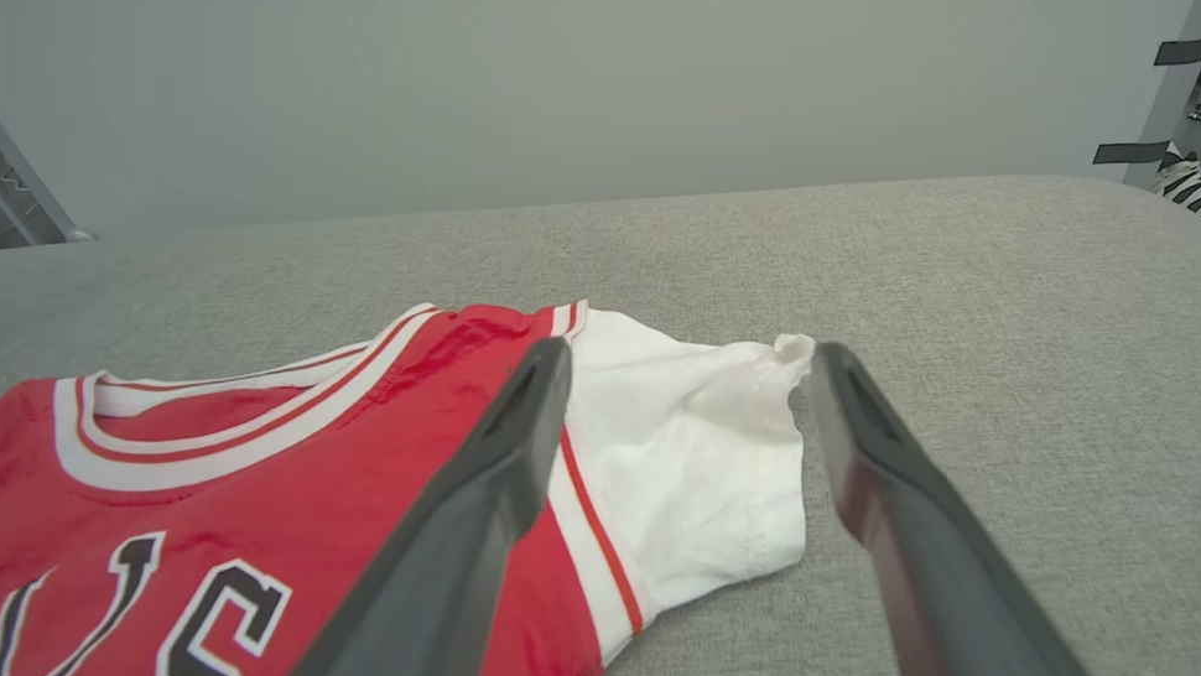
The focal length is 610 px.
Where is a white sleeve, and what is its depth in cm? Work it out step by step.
Position in the image: (684, 453)
Edges: (581, 483), (800, 493)
Apparent size = √((800 − 581)² + (493 − 483)²) = 219 px
True size ≈ 7.4 cm
Distance from the camera = focal length × true size / apparent size = 610 × 7.4 / 219 = 20.6 cm
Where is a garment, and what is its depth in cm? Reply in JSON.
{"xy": [144, 524], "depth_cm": 17.5}
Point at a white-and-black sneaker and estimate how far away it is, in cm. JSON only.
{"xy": [1184, 183], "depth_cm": 67.0}
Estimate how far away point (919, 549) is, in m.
0.070
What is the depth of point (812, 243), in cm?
33.9
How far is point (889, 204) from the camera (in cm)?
38.0
